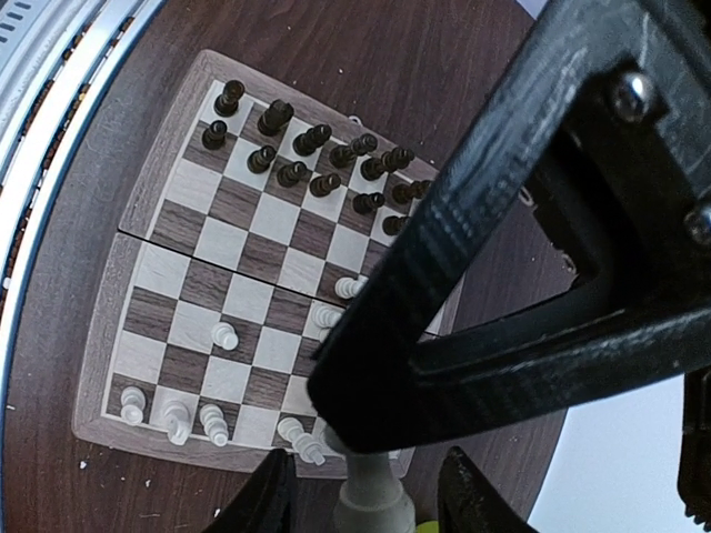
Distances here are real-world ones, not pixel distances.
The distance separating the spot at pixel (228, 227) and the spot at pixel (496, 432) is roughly 39.7 cm.
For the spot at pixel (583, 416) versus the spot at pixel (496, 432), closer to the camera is the spot at pixel (496, 432).
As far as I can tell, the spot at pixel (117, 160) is 22.0 cm from the camera.
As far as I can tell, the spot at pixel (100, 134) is 21.2 cm from the camera.
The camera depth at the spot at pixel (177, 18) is 23.3 cm.
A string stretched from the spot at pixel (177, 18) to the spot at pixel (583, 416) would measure 74.4 cm.
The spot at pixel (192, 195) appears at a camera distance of 22.7 cm.
